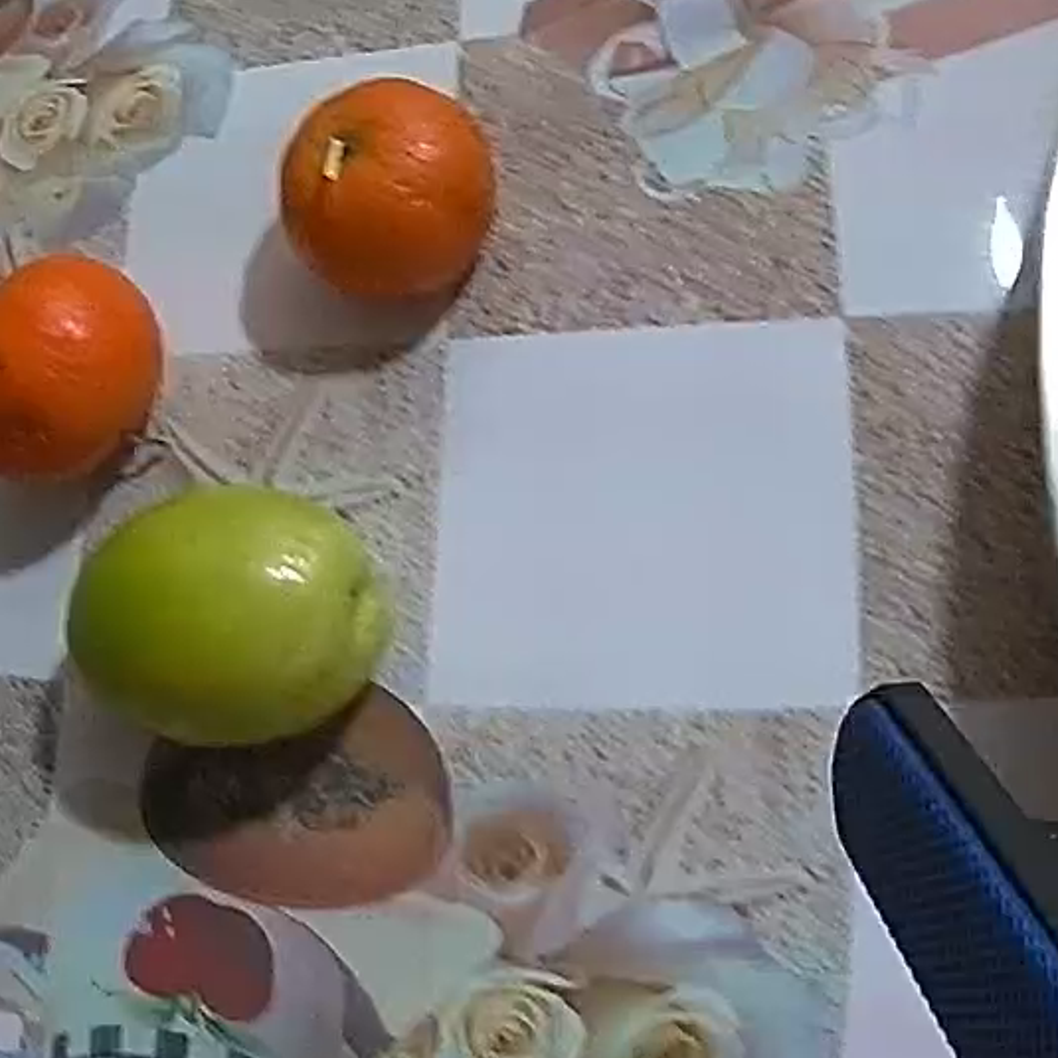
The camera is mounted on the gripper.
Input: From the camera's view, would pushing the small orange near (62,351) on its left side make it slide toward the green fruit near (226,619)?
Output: Yes
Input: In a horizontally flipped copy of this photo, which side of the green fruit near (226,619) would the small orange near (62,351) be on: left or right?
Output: Right
